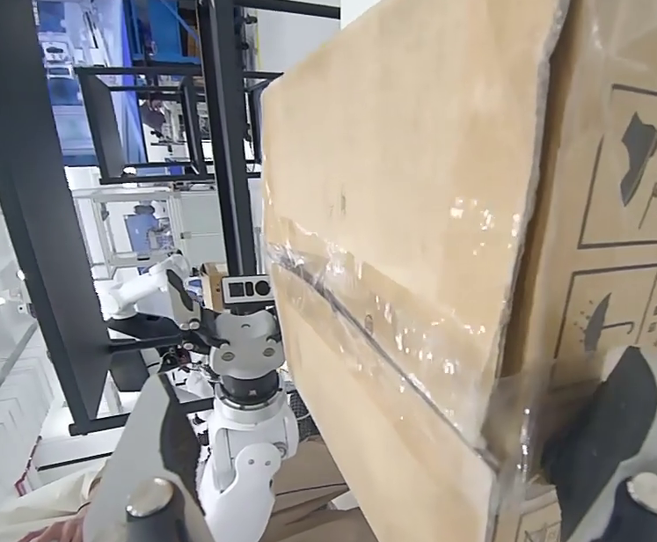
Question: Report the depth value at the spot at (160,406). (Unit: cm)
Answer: 10.6 cm.

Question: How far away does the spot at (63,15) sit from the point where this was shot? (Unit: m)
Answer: 3.223 m.

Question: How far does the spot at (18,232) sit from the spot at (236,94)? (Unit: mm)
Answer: 386 mm.

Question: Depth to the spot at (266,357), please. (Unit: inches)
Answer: 16.7 in.

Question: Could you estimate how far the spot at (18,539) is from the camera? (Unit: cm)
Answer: 82.2 cm.

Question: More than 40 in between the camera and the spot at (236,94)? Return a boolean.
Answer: False

